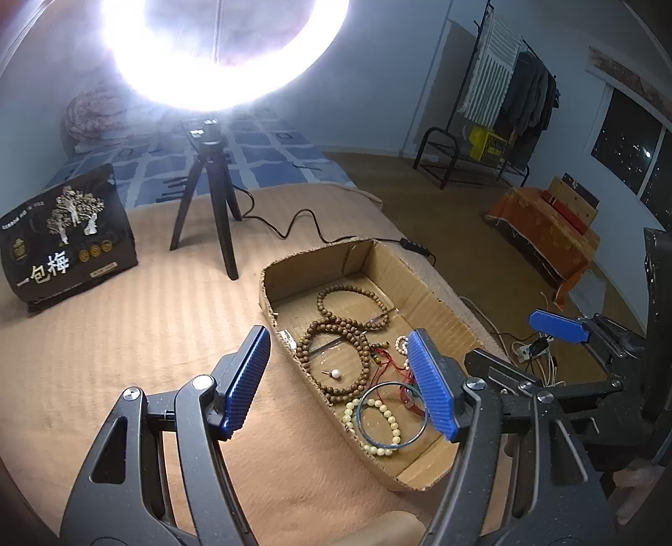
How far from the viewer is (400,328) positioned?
1.047ft

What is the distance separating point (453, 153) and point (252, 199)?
1538 millimetres

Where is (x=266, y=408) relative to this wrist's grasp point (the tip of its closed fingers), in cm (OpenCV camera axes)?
(-6.7, 10.5, 8.7)

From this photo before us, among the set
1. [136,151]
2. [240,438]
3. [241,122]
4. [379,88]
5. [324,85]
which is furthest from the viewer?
[379,88]

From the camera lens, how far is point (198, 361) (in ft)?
0.765

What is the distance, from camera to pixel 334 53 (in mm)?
1224

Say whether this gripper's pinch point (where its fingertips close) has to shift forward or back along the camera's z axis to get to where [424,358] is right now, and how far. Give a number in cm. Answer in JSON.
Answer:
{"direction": "back", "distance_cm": 3.5}

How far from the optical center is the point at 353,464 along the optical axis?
7.50 inches

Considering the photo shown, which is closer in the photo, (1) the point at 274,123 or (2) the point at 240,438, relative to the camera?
(2) the point at 240,438

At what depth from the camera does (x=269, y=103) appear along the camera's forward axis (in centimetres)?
132.1

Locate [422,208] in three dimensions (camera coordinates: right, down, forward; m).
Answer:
(0.482, -0.316, 1.374)

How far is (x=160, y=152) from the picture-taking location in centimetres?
61.0

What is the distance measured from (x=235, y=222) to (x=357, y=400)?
0.338 meters

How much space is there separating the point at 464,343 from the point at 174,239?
421 mm

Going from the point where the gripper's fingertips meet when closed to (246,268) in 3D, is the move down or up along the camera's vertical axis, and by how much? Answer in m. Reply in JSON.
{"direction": "up", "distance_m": 0.030}

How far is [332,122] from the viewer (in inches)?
62.81

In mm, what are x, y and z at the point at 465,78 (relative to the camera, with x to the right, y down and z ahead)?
(861, -1240, 1236)

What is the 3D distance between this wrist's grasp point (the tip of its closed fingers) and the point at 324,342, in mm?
157

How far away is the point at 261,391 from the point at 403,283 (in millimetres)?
213

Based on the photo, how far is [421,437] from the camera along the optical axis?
21.4 centimetres

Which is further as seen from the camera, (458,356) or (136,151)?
(136,151)

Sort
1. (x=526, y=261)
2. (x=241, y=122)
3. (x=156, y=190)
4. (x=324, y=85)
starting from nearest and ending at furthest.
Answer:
(x=156, y=190) → (x=241, y=122) → (x=526, y=261) → (x=324, y=85)

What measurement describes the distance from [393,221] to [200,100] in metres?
1.073

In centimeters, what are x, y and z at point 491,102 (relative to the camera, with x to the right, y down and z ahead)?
(117.8, -123.3, 142.4)

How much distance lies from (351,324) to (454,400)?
229mm

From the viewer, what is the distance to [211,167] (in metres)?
0.272

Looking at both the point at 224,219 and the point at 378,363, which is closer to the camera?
the point at 378,363
